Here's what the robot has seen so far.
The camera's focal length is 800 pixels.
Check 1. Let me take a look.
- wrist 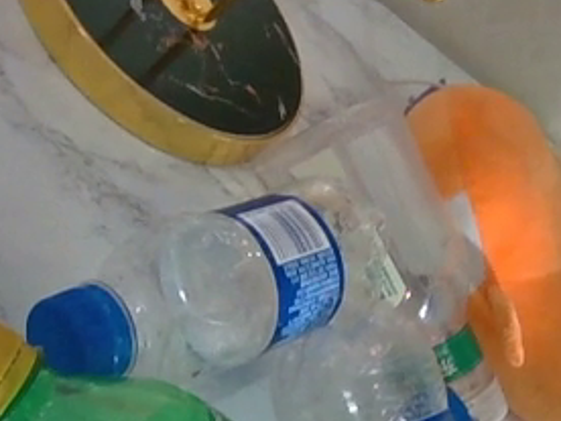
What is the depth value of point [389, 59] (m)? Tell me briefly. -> Approximately 0.563 m.
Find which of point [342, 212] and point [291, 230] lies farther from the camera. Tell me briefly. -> Point [342, 212] is farther.
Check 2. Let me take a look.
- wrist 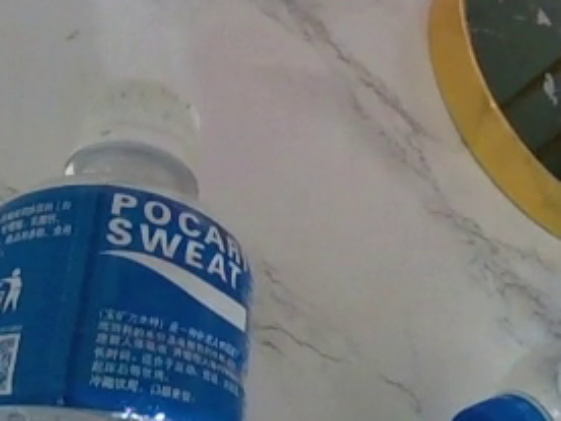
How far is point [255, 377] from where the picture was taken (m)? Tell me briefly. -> Depth: 0.228 m.
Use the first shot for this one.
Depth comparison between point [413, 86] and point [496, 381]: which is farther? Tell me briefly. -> My answer is point [413, 86].
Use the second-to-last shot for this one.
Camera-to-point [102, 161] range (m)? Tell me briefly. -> Approximately 0.319 m.
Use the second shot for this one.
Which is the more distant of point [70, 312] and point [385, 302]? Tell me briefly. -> Point [385, 302] is deeper.
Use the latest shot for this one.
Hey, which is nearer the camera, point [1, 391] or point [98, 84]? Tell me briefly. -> Point [1, 391] is closer.
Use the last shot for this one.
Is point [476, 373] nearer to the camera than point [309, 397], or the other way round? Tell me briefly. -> Looks like point [309, 397].
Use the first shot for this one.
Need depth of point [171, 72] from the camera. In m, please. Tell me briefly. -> Approximately 0.344 m.
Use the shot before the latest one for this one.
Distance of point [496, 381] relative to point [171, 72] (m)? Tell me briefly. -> roughly 0.207 m
